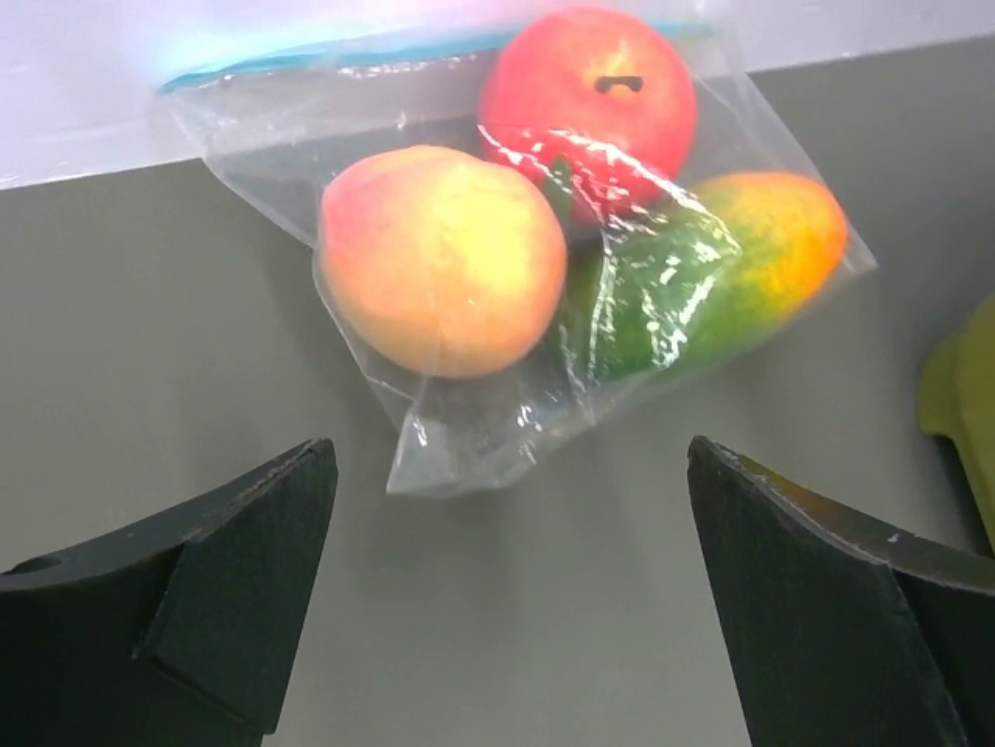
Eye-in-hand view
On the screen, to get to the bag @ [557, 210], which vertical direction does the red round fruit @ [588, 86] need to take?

down

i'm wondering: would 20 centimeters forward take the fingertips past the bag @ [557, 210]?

yes

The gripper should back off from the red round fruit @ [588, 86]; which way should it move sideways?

left

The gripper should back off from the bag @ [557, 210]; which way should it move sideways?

left

